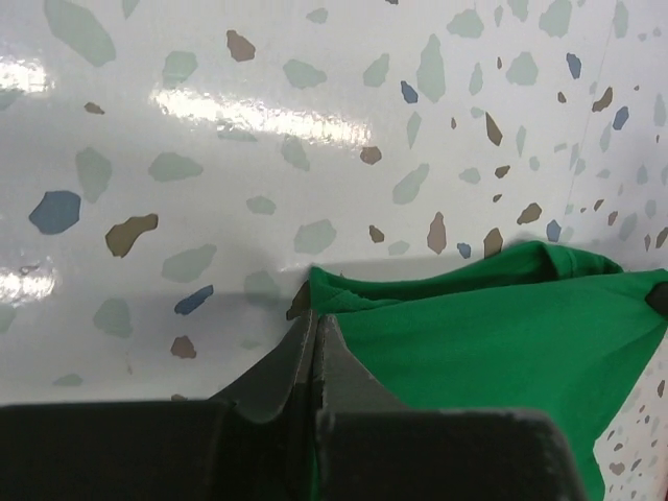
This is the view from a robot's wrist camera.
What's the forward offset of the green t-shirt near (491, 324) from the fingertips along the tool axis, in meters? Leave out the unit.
0.025
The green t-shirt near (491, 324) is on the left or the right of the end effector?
right
